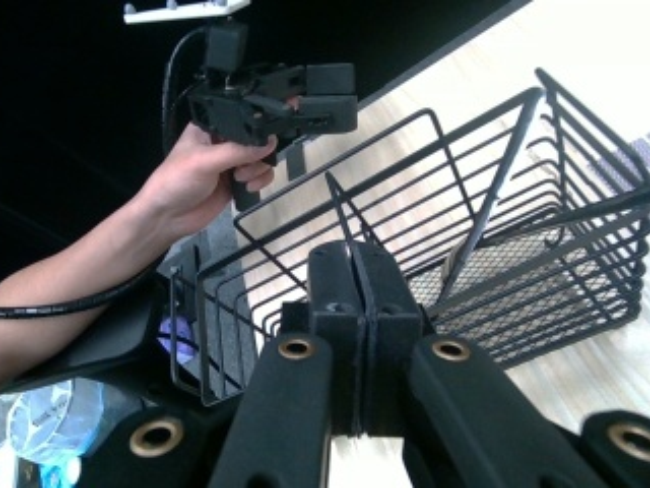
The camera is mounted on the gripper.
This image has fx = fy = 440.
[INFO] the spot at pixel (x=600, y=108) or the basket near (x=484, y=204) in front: basket near (x=484, y=204)
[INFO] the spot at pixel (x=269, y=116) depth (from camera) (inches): 11.4
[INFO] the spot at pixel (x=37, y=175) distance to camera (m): 1.034
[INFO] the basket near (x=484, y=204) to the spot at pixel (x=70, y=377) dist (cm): 42.4
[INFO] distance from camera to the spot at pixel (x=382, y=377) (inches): 3.2
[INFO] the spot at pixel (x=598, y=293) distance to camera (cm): 26.1
